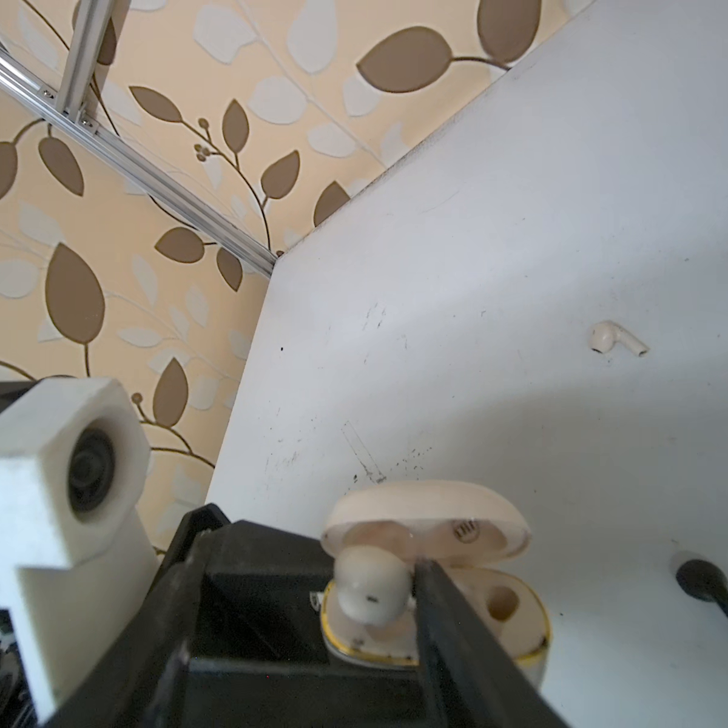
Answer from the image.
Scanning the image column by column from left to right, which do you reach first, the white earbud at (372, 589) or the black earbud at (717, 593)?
the white earbud
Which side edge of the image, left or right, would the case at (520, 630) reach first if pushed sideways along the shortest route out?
right
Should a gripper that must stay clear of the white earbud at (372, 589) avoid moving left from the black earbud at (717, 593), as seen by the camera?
yes
